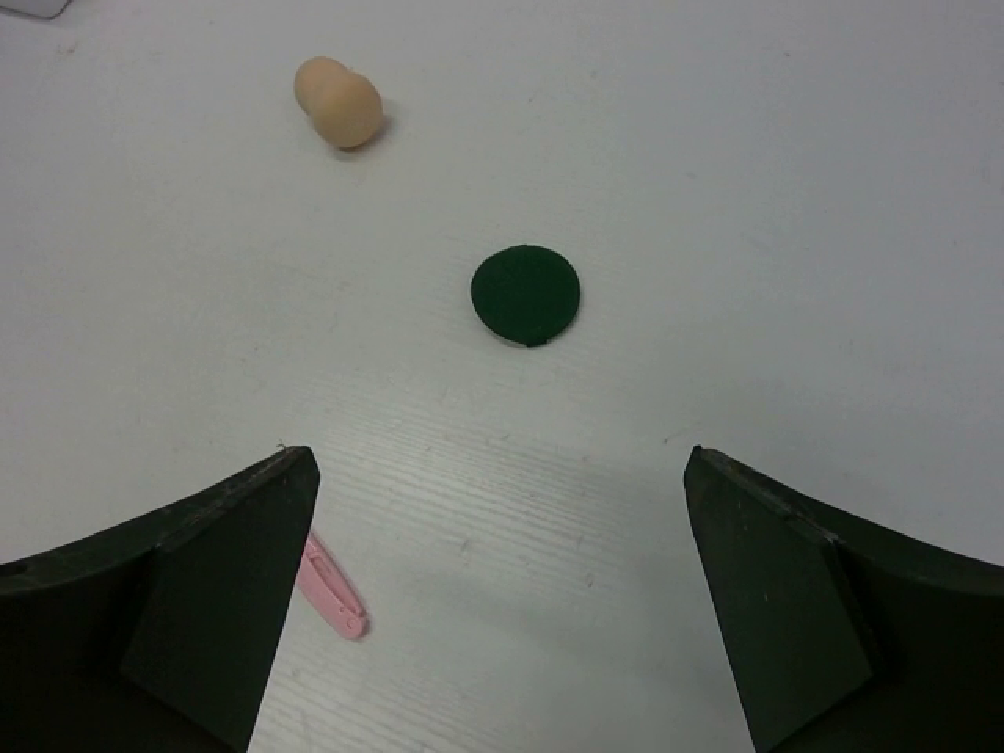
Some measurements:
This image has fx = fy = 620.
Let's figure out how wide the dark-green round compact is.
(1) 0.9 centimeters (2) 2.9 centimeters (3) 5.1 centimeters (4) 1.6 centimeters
3
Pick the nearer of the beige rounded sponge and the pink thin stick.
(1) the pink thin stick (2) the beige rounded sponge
1
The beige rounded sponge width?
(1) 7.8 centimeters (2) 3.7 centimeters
2
